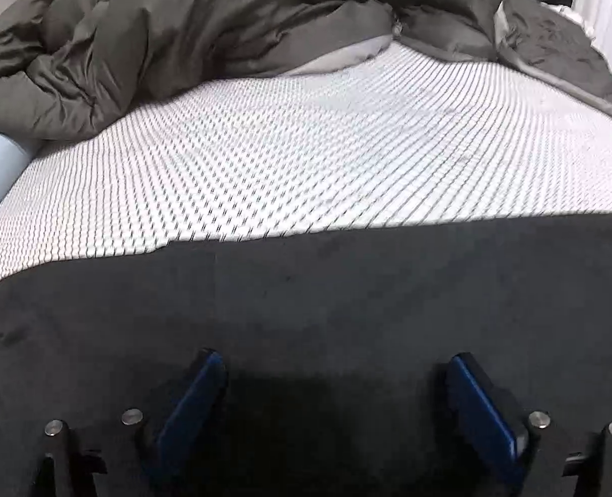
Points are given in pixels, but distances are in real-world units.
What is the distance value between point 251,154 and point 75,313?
0.200m

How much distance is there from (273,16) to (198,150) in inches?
10.69

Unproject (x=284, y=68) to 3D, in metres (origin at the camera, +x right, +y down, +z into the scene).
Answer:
(-0.037, -0.270, 0.410)

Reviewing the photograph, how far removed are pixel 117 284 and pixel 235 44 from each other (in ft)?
1.219

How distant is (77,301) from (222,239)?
0.406 feet

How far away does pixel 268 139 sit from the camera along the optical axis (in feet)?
0.951

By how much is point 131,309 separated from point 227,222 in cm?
9.1

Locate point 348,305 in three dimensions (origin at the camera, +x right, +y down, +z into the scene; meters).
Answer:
(0.024, 0.032, 0.170)

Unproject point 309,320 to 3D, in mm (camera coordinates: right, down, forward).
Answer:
(1, 39, 166)

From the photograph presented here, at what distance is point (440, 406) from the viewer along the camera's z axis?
0.128 metres

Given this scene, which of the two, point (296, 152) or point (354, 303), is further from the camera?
point (296, 152)

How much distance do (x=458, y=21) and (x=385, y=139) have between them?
408mm

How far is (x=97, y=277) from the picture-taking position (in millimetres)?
195

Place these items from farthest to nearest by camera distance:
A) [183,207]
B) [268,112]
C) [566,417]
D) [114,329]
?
[268,112] → [183,207] → [114,329] → [566,417]

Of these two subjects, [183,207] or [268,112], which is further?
[268,112]

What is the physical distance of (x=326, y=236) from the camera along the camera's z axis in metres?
0.203

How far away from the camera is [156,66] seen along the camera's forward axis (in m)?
0.352

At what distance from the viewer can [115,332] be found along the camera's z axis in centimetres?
16.6

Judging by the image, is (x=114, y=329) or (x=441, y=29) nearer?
(x=114, y=329)

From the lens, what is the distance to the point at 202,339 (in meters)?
0.162

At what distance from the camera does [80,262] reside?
0.676 ft

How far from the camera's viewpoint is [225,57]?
38.5 cm

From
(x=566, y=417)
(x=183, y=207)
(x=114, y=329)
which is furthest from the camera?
(x=183, y=207)
